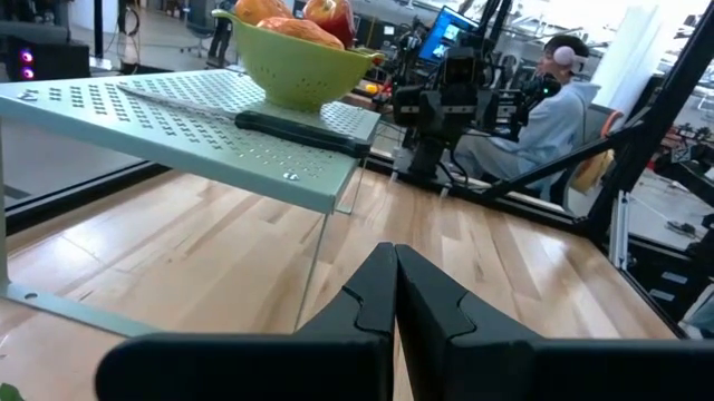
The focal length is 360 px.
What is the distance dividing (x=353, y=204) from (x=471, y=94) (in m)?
0.24

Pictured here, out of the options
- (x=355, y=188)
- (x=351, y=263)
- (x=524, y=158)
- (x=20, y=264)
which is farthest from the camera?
(x=524, y=158)

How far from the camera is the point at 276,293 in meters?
0.34

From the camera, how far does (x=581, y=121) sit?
77.64 inches

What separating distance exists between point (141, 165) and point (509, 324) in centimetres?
50.4

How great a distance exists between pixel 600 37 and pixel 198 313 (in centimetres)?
379.2

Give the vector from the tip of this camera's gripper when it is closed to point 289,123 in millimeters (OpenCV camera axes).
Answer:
(-65, -82, 171)

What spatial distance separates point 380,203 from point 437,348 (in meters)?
0.54

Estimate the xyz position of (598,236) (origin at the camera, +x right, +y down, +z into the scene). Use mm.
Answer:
(479, 66, 718)

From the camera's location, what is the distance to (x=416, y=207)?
24.72 inches

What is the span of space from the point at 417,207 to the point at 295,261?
0.976 feet

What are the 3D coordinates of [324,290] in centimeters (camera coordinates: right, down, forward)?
(-3.6, 8.7, 36.3)

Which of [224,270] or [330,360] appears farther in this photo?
[224,270]

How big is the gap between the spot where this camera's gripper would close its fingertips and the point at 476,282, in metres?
0.38

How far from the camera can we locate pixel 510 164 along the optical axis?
81.56 inches

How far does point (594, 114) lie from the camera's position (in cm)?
201.7

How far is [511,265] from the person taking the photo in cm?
52.5

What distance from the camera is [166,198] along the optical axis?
1.422ft

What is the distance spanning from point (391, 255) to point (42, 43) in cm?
363.1

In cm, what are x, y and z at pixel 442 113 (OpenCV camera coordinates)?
(12.1, -13.3, 52.7)

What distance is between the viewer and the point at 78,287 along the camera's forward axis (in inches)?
11.20

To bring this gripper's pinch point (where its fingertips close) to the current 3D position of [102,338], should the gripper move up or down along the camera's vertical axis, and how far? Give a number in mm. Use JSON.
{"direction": "down", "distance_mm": 76}

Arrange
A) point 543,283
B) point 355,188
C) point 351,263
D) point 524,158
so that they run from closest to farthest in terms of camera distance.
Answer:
point 351,263 → point 543,283 → point 355,188 → point 524,158

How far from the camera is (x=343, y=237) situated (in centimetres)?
46.4

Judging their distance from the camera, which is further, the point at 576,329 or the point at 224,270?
the point at 576,329

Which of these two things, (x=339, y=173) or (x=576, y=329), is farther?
(x=576, y=329)

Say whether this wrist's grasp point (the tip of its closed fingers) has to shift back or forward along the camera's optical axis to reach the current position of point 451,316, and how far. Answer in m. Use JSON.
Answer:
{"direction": "back", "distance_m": 0.045}
